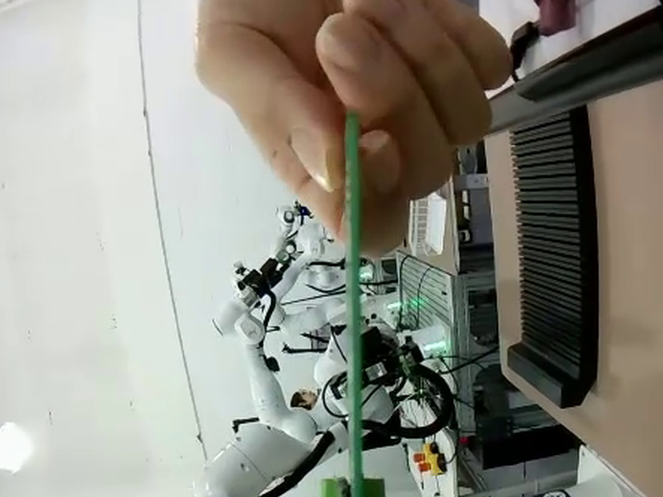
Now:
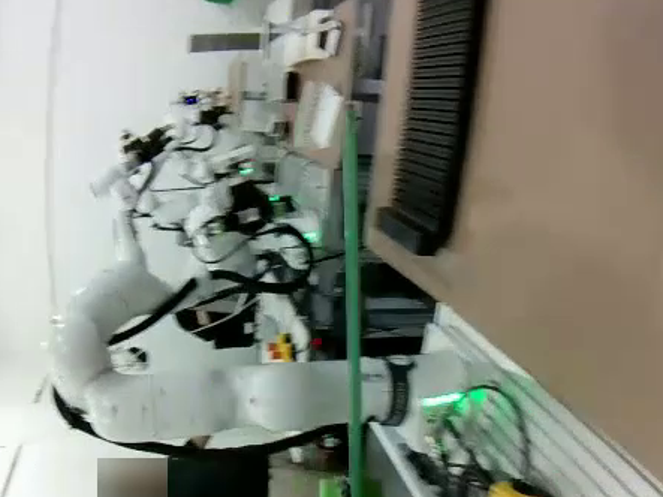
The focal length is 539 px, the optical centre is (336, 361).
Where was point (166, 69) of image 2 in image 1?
[269, 180]
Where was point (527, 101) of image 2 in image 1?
[660, 230]
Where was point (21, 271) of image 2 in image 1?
[158, 393]
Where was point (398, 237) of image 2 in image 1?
[538, 384]
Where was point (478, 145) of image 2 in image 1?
[611, 280]
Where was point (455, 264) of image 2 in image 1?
[603, 410]
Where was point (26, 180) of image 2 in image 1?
[149, 305]
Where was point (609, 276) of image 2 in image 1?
out of view
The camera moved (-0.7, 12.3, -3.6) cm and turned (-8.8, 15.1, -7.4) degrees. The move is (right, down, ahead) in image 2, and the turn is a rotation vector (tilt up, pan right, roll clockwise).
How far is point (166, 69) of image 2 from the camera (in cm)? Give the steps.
Same point in image 1: (269, 180)
Lens distortion: too large to triangulate
Estimated depth: about 427.7 cm
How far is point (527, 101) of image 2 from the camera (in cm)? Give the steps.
Same point in image 1: (660, 230)
Lens distortion: too large to triangulate
Estimated depth: about 51.6 cm
